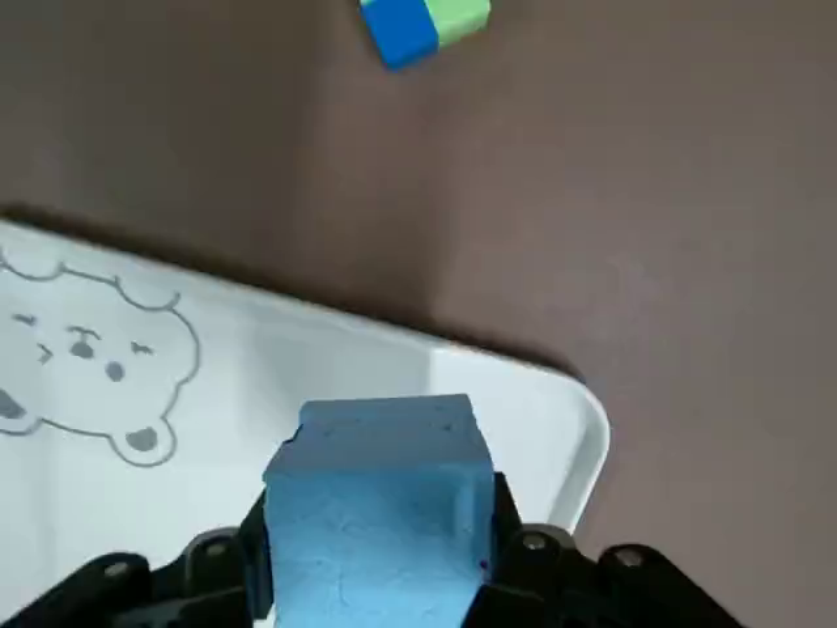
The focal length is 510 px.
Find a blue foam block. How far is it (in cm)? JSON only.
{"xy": [379, 506], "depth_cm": 11.8}
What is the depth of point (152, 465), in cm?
23.4
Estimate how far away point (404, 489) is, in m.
0.117
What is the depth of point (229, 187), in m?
0.201
